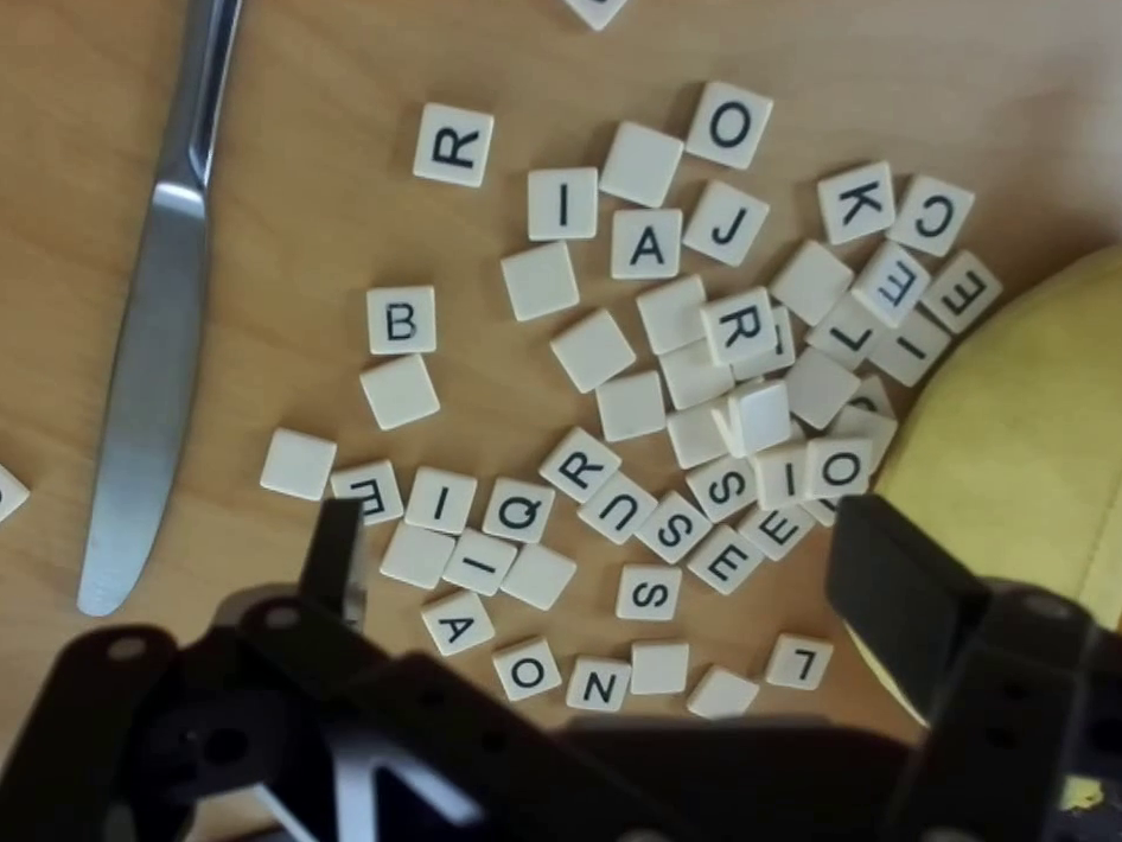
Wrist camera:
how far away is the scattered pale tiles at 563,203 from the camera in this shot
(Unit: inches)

~9.3 inches

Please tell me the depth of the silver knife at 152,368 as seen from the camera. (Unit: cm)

~24.5 centimeters

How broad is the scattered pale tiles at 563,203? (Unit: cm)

~1.9 centimeters

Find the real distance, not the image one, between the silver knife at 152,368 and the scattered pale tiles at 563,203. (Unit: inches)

~4.9 inches

